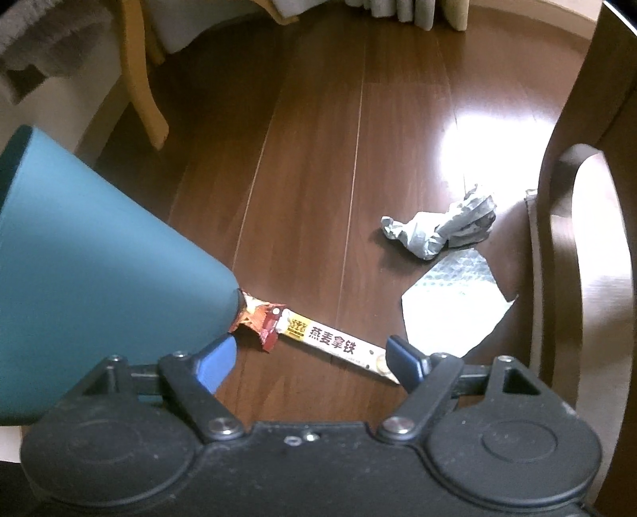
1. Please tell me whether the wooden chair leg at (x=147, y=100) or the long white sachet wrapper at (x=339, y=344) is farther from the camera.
the wooden chair leg
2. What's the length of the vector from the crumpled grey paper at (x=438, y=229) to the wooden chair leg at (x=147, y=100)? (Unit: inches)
20.2 in
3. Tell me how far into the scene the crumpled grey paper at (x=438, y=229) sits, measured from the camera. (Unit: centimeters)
29.1 cm
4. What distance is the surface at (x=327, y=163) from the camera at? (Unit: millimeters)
382 mm
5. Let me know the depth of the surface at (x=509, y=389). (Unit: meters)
0.072 m
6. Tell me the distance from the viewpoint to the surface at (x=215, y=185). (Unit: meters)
0.420 m
